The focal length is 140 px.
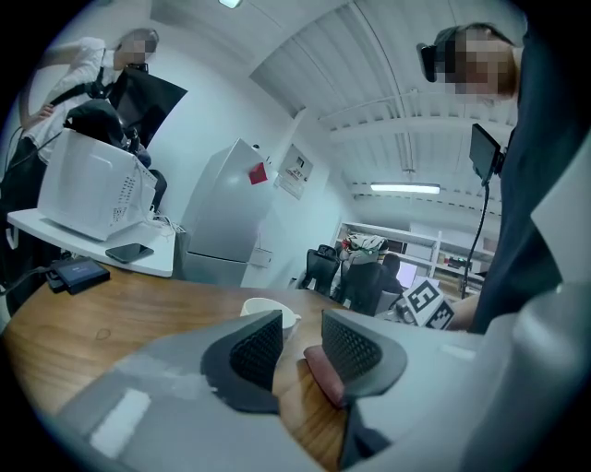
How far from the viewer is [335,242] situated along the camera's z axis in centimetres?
283.7

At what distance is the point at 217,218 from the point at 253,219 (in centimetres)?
28.4

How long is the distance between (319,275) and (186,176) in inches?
71.01

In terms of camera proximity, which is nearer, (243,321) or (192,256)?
(243,321)

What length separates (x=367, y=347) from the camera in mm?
51

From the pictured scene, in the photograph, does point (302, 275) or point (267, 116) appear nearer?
point (267, 116)

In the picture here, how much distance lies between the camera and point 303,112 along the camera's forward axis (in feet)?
5.262

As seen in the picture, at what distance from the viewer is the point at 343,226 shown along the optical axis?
291.8cm

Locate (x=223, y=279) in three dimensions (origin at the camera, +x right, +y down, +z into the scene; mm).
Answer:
(-578, 328, 975)

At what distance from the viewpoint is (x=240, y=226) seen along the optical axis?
1001mm

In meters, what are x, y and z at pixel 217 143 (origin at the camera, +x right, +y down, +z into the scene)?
(-0.793, -0.927, 1.108)

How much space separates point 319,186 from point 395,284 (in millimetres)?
1725

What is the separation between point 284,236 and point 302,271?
72.8cm

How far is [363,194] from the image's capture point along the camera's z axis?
3.064m

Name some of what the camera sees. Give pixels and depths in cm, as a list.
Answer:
- mug (269, 305): 23.8 cm

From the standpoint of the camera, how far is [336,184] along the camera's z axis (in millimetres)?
2531

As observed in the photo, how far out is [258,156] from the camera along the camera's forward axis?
0.965 meters

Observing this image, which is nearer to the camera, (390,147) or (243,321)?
(243,321)
